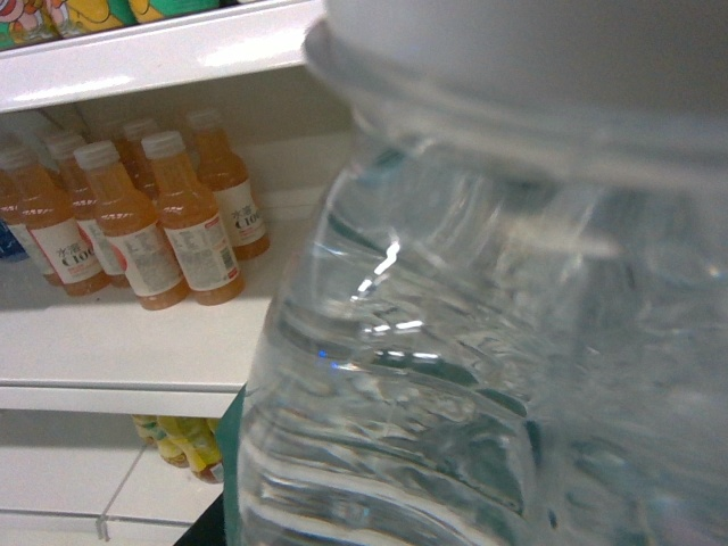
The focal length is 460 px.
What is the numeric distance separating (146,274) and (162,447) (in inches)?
12.60

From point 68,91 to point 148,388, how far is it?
288mm

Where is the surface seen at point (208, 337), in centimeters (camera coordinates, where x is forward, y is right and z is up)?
(50.2, -18.2, -5.7)

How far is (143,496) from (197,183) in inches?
20.26

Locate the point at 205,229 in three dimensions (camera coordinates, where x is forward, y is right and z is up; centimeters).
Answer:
(50.4, -18.6, 6.3)

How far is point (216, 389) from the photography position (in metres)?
0.442

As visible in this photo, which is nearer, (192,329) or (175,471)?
(192,329)

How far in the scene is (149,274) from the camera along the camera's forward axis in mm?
534

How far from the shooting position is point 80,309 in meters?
0.592

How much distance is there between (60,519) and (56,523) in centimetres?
1.3

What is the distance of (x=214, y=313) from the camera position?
0.538 m

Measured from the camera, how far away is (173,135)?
469 mm

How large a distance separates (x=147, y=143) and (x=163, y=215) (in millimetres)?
77

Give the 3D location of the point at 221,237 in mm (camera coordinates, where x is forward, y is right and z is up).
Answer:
(522, -175, 56)

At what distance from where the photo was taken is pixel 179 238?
0.500m

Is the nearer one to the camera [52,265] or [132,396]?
[132,396]

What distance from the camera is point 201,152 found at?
0.565m

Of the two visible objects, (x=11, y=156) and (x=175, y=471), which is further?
(x=175, y=471)

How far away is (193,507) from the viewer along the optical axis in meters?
0.681

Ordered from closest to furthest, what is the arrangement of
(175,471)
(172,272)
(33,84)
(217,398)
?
(33,84) < (217,398) < (172,272) < (175,471)

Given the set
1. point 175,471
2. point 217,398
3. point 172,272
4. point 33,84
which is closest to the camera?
point 33,84

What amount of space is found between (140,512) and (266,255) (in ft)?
1.445

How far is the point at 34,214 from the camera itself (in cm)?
56.3
